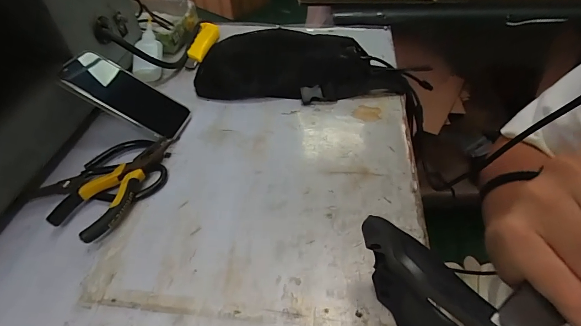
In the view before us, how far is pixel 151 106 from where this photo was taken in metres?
0.483

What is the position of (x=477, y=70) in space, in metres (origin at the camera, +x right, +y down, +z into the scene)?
(0.460, -0.227, 0.826)

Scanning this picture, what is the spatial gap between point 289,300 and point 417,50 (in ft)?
2.299

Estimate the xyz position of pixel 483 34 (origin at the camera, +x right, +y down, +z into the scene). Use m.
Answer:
(0.447, -0.299, 0.780)

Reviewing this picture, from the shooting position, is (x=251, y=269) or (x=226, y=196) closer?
(x=251, y=269)

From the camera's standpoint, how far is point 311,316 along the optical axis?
0.999ft

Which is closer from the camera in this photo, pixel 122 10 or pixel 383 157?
pixel 383 157

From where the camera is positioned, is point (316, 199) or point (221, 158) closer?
point (316, 199)

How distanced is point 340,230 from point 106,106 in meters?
0.344

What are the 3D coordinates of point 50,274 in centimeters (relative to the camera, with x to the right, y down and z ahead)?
(-24.7, 11.5, 34.5)

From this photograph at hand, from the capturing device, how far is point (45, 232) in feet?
1.243

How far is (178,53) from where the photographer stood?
2.235 feet

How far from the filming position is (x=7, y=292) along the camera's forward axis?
13.16 inches

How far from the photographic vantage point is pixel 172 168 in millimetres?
441

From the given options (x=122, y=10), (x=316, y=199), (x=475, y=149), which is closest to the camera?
(x=316, y=199)

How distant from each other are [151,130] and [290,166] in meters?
0.196

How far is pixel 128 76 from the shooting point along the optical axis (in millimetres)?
476

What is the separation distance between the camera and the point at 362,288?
32.1 cm

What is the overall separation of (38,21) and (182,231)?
32.2 cm

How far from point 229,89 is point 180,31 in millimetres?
236

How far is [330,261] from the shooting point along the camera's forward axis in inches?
13.51

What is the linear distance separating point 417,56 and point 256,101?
475 mm

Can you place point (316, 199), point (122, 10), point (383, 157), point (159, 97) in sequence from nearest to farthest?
1. point (316, 199)
2. point (383, 157)
3. point (159, 97)
4. point (122, 10)
